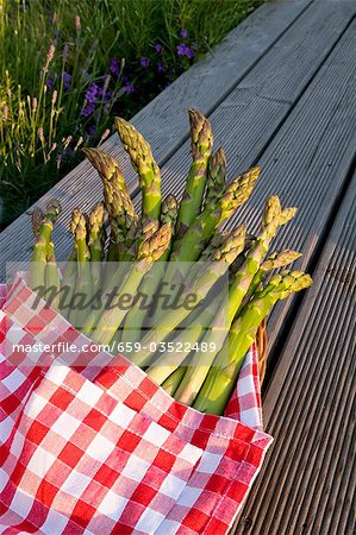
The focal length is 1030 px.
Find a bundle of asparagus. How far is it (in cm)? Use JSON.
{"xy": [175, 250], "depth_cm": 70.5}
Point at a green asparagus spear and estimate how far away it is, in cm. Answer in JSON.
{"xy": [233, 302], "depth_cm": 67.9}
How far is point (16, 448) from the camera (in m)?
0.631
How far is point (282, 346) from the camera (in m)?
0.767
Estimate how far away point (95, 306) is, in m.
0.682
